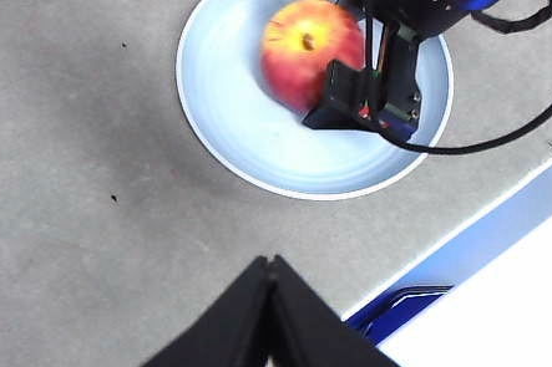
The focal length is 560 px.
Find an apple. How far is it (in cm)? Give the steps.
Location: (310, 34)
Edge pixels: (266, 83), (351, 15)
Apparent span = √((351 - 266)² + (83 - 15)²) = 109 px
Physical span ≈ 7.6 cm
Depth = focal length · physical span / apparent span = 560 · 7.6 / 109 = 39.0 cm
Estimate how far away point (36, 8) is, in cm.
44.1
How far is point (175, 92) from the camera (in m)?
0.421
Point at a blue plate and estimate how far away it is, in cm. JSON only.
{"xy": [261, 139], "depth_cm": 40.5}
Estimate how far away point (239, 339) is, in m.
0.091
